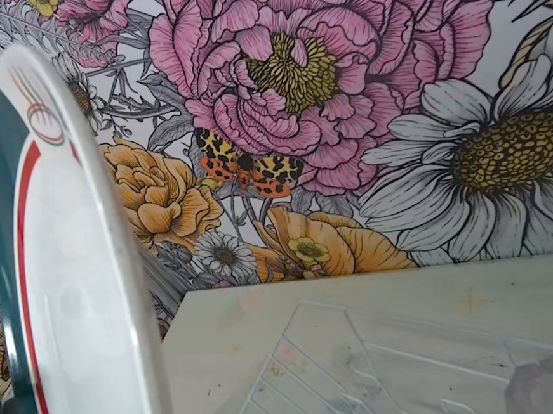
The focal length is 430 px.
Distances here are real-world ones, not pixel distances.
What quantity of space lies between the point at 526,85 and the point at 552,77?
17 millimetres

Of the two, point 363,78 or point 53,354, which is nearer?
point 53,354

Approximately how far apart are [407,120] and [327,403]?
321 millimetres

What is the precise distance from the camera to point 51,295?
0.157 m

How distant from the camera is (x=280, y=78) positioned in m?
0.510

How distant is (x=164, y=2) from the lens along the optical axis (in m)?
0.481

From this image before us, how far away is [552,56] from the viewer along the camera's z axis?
43.0 cm

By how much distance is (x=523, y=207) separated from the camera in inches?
21.18

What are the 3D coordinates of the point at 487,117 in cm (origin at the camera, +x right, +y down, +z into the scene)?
(19.2, -7.8, 47.9)

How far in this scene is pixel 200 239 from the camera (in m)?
0.777

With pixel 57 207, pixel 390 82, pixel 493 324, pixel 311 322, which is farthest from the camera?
pixel 311 322

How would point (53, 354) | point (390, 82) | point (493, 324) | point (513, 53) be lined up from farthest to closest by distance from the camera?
point (493, 324)
point (390, 82)
point (513, 53)
point (53, 354)

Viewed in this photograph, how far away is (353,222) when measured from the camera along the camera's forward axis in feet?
2.063

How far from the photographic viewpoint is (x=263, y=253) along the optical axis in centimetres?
74.5

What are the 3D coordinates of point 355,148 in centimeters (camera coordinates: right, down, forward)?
(8.5, -6.3, 54.5)

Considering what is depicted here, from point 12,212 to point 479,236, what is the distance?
0.543 meters

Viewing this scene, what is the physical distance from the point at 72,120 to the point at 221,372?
64.2 cm

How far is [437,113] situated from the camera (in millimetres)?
489

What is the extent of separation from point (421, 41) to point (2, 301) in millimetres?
411

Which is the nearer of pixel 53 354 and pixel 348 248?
pixel 53 354

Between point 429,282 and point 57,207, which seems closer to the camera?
point 57,207

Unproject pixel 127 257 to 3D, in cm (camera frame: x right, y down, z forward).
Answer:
(-2.9, 0.9, 7.8)

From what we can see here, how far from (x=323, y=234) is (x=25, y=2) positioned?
20.44 inches
